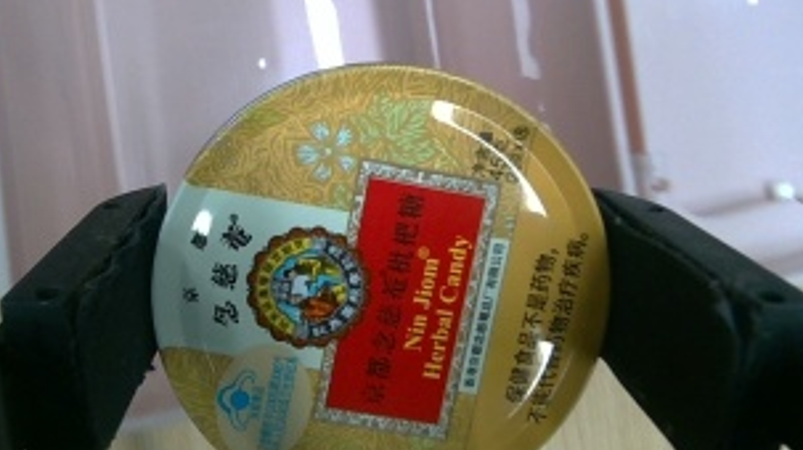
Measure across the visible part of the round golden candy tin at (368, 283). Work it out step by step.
Actual span ≈ 6.6 cm
Edge pixels: (155, 283), (605, 283)
Apparent span = 605 - 155 = 450 px
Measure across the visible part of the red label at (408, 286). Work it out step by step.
Actual span ≈ 3.4 cm
Edge pixels: (384, 414), (427, 188)
Apparent span = sqrt((427 - 384)^2 + (414 - 188)^2) = 230 px
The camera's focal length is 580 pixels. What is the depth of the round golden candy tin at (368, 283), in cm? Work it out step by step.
Depth = focal length * actual span / apparent span = 580 * 6.6 / 450 = 8.5 cm
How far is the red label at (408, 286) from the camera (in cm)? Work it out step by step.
Depth = focal length * actual span / apparent span = 580 * 3.4 / 230 = 8.6 cm
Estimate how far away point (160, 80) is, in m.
0.256
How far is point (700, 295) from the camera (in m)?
0.069
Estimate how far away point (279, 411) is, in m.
0.085
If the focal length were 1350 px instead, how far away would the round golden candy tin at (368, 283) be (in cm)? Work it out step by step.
Depth = focal length * actual span / apparent span = 1350 * 6.6 / 450 = 19.8 cm
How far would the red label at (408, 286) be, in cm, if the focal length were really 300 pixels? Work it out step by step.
Depth = focal length * actual span / apparent span = 300 * 3.4 / 230 = 4.4 cm
